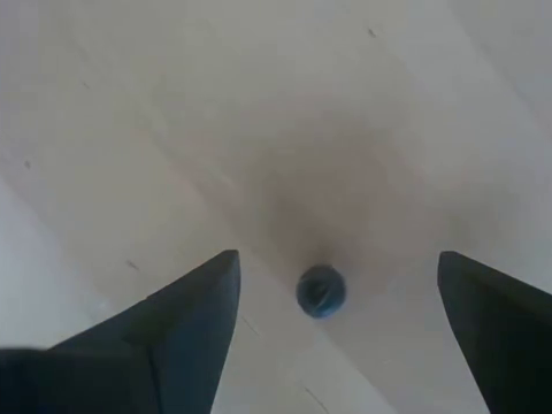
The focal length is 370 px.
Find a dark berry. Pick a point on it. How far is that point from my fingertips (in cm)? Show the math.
Where the fingertips would meet: pixel (349, 269), depth ≈ 10.9 cm
Dark berry: pixel (322, 291), depth ≈ 11.1 cm
Forward = object depth - fingertip depth = 11.1 - 10.9 = 0.2 cm
Right of the fingertips ≈ -0.8 cm
Down from the fingertips ≈ 0.7 cm
Straight-line distance = sqrt(forward^2 + right^2 + down^2) = sqrt(0.2^2 + (-0.8)^2 + 0.7^2) = 1.1 cm
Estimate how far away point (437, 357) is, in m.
0.115
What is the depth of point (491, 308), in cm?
8.2
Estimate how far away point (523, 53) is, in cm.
10.3
